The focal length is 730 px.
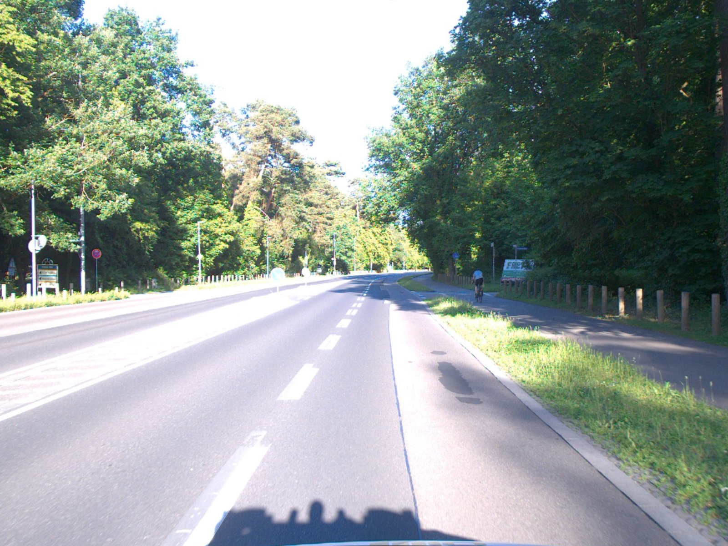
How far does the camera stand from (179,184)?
8051cm

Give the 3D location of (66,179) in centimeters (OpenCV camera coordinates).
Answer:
(-1342, -401, 3359)

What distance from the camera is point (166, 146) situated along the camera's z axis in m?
58.8

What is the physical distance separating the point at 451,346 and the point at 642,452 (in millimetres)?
8778

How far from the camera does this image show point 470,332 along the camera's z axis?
18.4 meters

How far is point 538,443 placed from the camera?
6.66 m

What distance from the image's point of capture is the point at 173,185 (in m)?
78.1

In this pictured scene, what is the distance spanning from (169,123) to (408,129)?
23.9m

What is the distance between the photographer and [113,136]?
37.5 m

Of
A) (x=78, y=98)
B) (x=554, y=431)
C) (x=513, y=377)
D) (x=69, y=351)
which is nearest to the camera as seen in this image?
(x=554, y=431)

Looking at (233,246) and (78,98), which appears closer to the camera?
(78,98)

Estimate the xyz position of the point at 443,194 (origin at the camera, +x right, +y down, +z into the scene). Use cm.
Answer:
(814, -761, 7452)

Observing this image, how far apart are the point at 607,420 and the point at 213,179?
66.4m

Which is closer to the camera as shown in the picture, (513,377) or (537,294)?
(513,377)

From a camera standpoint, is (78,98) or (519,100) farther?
(78,98)

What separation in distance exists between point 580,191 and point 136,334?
13.4 metres

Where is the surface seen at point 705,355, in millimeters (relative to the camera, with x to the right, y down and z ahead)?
(5967, 1364, 12637)

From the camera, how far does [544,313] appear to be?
2492 cm

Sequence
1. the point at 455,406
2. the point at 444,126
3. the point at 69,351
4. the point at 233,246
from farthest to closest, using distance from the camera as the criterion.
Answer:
the point at 233,246 > the point at 444,126 > the point at 69,351 > the point at 455,406

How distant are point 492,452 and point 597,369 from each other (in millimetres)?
4817

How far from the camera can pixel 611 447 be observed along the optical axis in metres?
6.57

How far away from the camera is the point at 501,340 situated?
52.1 ft

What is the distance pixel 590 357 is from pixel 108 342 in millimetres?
9606
